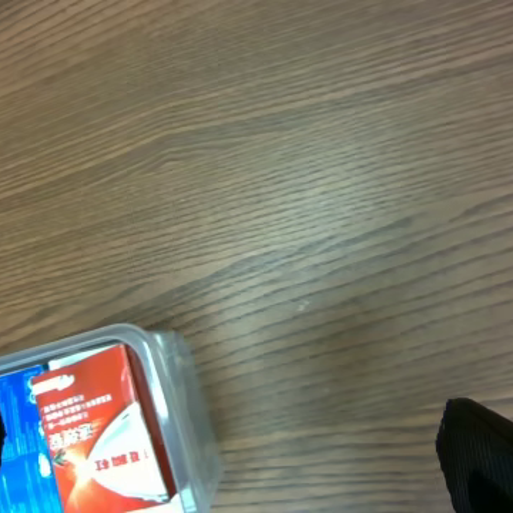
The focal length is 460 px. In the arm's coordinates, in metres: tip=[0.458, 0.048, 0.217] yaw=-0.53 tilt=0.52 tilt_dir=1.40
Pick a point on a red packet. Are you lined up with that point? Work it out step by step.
Red packet: at (111, 470)
Going straight down, the gripper lands at: (281, 325)
Error right in the image ≈ -0.088 m
Error up in the image ≈ -0.076 m
Image right, in the arm's axes = (cos(yaw), sin(yaw)) = (cos(-0.53), sin(-0.53)) = (0.863, -0.506)
Image up, in the arm's axes = (-sin(yaw), cos(yaw)) = (0.506, 0.863)
Move = error right · image right + error up · image up = -0.088 · (0.863, -0.506) + (-0.076) · (0.506, 0.863) = (-0.114, -0.021) m
Goal = tip + move = (0.458, 0.048) + (-0.114, -0.021) = (0.344, 0.027) m
Length of the move = √((-0.114)² + (-0.021)²) = 0.116 m
Lined up (within 0.02 m)? 0.116 ≥ 0.02, so no
